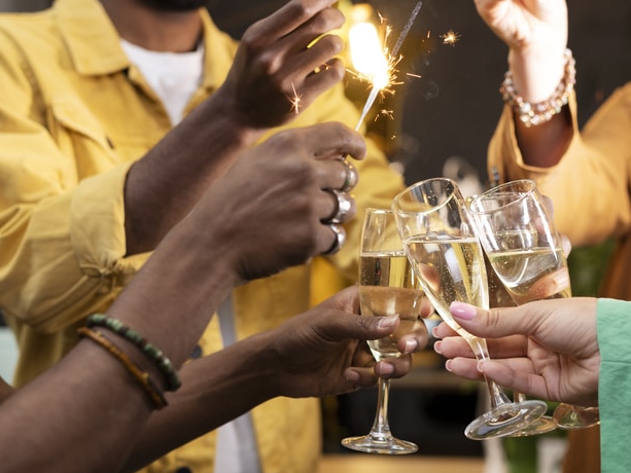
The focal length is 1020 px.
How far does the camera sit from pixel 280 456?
161 cm

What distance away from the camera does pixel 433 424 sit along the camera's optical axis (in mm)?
4862

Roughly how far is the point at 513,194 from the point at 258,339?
367mm

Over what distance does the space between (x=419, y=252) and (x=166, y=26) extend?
0.71 meters

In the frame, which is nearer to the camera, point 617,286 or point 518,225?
point 518,225

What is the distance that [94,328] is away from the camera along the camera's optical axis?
869 millimetres

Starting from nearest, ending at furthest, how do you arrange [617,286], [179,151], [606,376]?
[606,376] → [179,151] → [617,286]

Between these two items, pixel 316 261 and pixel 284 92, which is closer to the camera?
pixel 284 92

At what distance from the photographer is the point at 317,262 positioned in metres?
1.78

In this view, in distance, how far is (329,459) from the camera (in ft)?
11.7

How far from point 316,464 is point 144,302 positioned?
909 millimetres

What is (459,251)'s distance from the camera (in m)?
1.15

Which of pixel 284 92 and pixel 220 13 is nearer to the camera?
pixel 284 92

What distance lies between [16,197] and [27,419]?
29.8 inches

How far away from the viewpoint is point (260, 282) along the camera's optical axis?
1617 mm

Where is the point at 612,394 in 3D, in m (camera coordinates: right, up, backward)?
(0.31, -0.16, -1.05)

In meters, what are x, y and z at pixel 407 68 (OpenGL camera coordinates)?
(0.10, 0.19, -1.17)

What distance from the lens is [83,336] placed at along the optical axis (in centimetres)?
87

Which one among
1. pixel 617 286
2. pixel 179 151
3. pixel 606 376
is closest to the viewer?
pixel 606 376

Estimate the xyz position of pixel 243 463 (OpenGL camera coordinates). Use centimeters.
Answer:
(-11, -35, -159)

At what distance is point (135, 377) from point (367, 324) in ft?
1.21

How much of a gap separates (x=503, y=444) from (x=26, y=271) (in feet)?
4.40

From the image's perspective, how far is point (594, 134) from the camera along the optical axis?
1.54 metres
